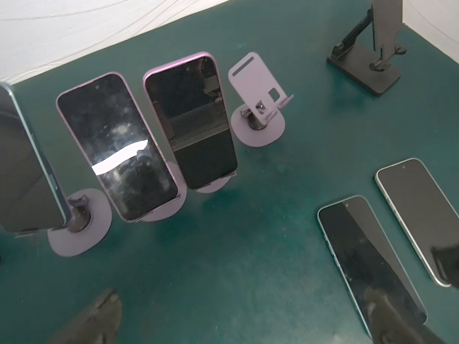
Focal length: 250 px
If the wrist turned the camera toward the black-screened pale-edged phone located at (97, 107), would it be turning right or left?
Left.
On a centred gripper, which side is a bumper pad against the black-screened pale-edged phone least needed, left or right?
Right.
